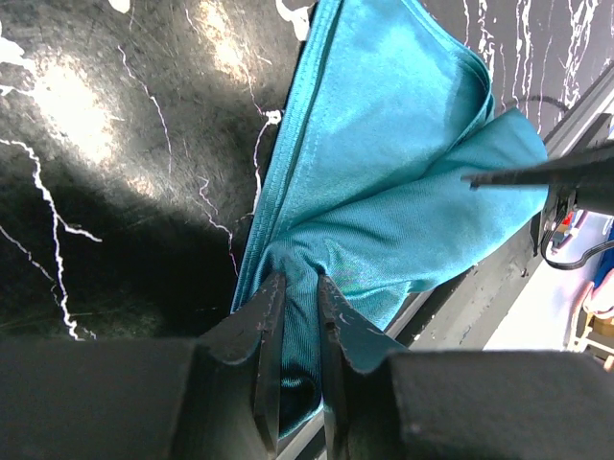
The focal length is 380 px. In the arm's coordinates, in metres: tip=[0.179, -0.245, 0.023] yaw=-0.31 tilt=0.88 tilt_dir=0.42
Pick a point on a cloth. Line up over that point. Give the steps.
Cloth: at (366, 205)
Spot straight below the gripper: (280, 270)
Error right in the picture ~ 0.037 m
Error up in the picture ~ 0.025 m
Picture right, in the arm's axes = (cos(yaw), sin(yaw)) = (cos(-0.31), sin(-0.31)) = (0.952, -0.305)
Picture up, in the arm's axes = (-sin(yaw), cos(yaw)) = (0.305, 0.952)
Move = error right * picture right + error up * picture up = 0.037 * (0.952, -0.305) + 0.025 * (0.305, 0.952) = (0.043, 0.013) m
Target = tip + move = (0.179, -0.245) + (0.043, 0.013) = (0.222, -0.232) m
Length of the move = sqrt(0.043**2 + 0.013**2) = 0.045 m
Lined up before moving (within 0.02 m)? 0.045 >= 0.02, so no
